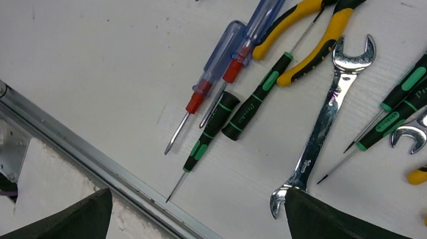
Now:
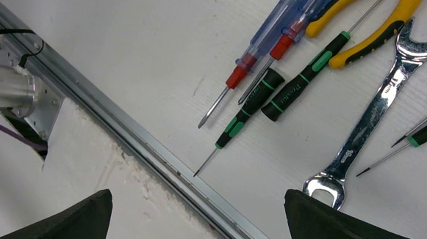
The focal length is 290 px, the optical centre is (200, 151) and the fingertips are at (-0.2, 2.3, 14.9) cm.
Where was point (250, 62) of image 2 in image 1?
[206, 88]
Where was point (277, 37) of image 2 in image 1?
[227, 62]
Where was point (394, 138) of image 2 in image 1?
[344, 145]
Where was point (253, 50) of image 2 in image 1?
[208, 76]
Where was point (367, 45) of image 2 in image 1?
[308, 62]
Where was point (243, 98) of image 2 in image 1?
[204, 122]
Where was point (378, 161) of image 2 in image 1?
[334, 168]
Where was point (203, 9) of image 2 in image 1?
[158, 41]
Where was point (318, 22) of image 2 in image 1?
[262, 46]
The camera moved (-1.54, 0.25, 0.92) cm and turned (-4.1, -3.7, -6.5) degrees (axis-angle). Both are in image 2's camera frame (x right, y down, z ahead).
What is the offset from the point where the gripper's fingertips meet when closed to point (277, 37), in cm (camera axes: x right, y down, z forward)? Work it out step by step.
Same point in image 1: (227, 62)
Lens distortion: small
Corrected for the turn = (227, 62) rotated by (4.1, 3.7, 6.5) degrees = (258, 43)
Parallax in x = 258 − 277 = -19 px
Pixels from centre = 258 − 200 = 58 px
Depth = (focal length × move right − pixels from centre × move ahead) ÷ parallax = (290 × (-1.54) − 58 × 0.92) ÷ (-19) = (-446.6 − 53.36) ÷ (-19) = -499.96 ÷ (-19) = 26.3 cm
Right of the camera ≈ 7.0 cm
Down from the camera ≈ -10.5 cm
Offset = (right, down, depth) − fingertips = (7.0, -10.5, 26.3) − (-0.2, 2.3, 14.9) = (7.2, -12.8, 11.4) cm
Would the fingertips close on that exact spot? no
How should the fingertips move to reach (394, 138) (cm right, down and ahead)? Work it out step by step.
Same point in image 1: (344, 145)
Lens distortion: small
Corrected for the turn = (344, 145) rotated by (4.1, 3.7, 6.5) degrees = (369, 142)
Parallax in x = 369 − 394 = -25 px
Pixels from centre = 369 − 200 = 169 px
Depth = (focal length × move right − pixels from centre × move ahead) ÷ parallax = (290 × (-1.54) − 169 × 0.92) ÷ (-25) = (-446.6 − 155.48) ÷ (-25) = -602.08 ÷ (-25) = 24.1 cm
Right of the camera ≈ 16.3 cm
Down from the camera ≈ -1.1 cm
Offset = (right, down, depth) − fingertips = (16.3, -1.1, 24.1) − (-0.2, 2.3, 14.9) = (16.5, -3.4, 9.2) cm
Would the fingertips close on that exact spot? no
